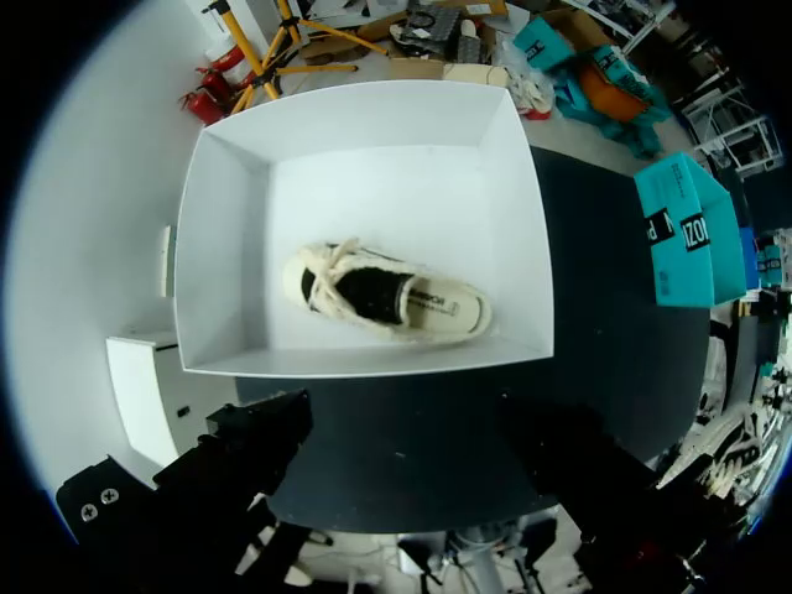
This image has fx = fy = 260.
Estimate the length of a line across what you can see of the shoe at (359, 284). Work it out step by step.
Physical span ≈ 25.3 cm
Endpoints: (288, 260), (485, 328)
Span in the image = √((485 - 288)² + (328 - 260)²) = 208 px
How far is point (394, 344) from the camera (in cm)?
34.1
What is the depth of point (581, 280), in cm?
34.8
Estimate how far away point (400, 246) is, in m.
0.343
